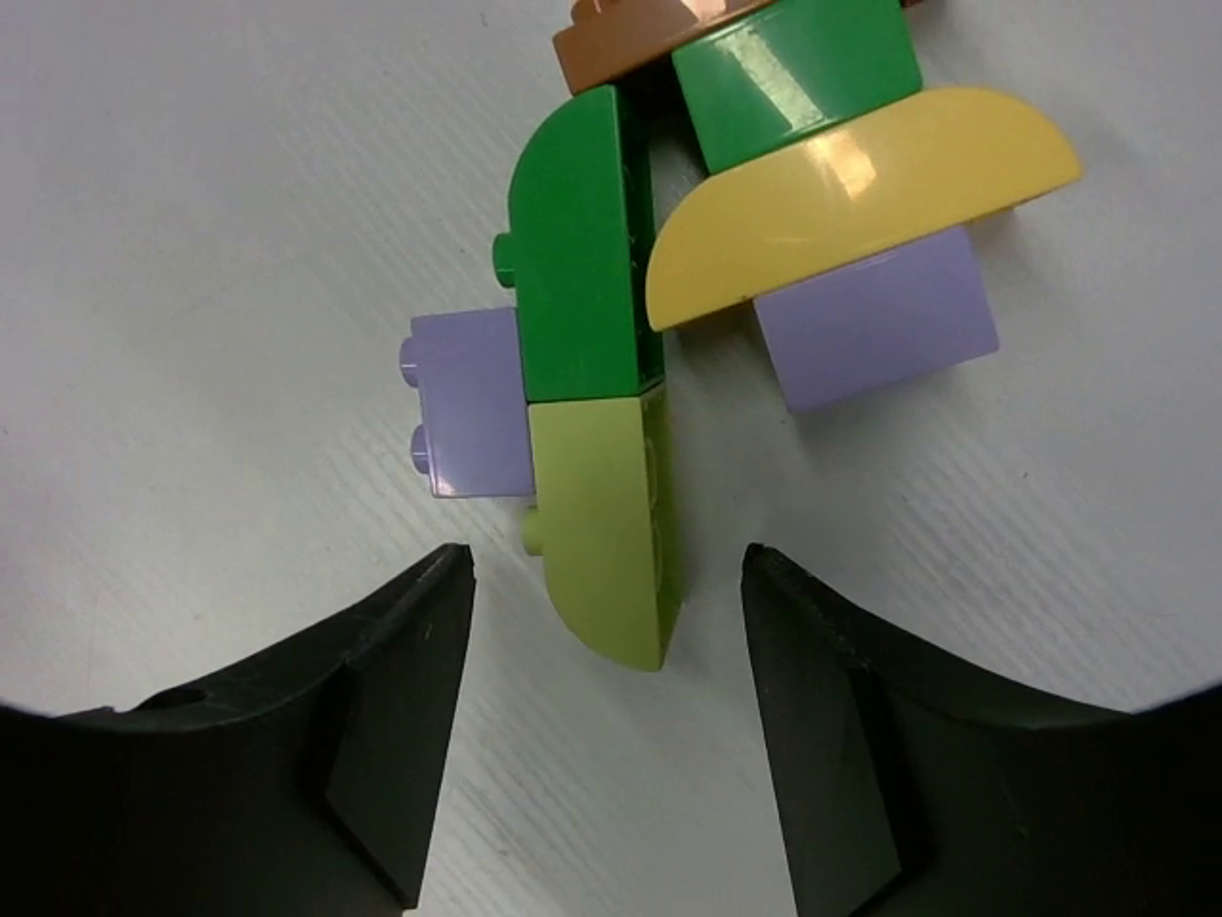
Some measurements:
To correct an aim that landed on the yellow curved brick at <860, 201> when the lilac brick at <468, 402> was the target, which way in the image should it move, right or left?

left

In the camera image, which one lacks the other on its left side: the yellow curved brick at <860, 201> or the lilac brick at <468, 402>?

the lilac brick

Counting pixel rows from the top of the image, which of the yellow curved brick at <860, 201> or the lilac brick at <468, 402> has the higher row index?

the lilac brick

